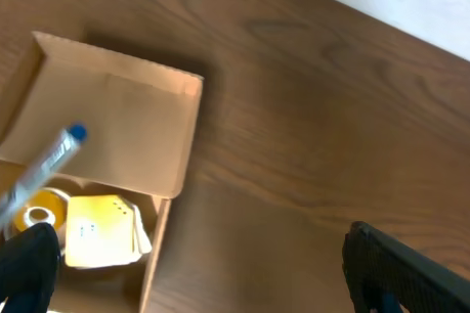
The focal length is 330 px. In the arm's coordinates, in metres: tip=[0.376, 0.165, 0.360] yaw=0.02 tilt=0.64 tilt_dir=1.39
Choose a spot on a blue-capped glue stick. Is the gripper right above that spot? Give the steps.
Blue-capped glue stick: at (63, 149)
Spot straight below the gripper: (163, 209)
Offset right in the image ≈ -0.082 m
Offset up in the image ≈ 0.050 m
Image right, in the arm's axes = (cos(yaw), sin(yaw)) = (cos(0.02), sin(0.02)) = (1.000, 0.020)
Image up, in the arm's axes = (-sin(yaw), cos(yaw)) = (-0.020, 1.000)
Move = offset right * image right + offset up * image up = -0.082 * (1.000, 0.020) + 0.050 * (-0.020, 1.000) = (-0.083, 0.048) m
New position = tip + move = (0.376, 0.165) + (-0.083, 0.048) = (0.293, 0.213) m
Distance to move = sqrt((-0.083)^2 + 0.048^2) = 0.096 m
Lined up (within 0.02 m)? 0.096 >= 0.02, so no
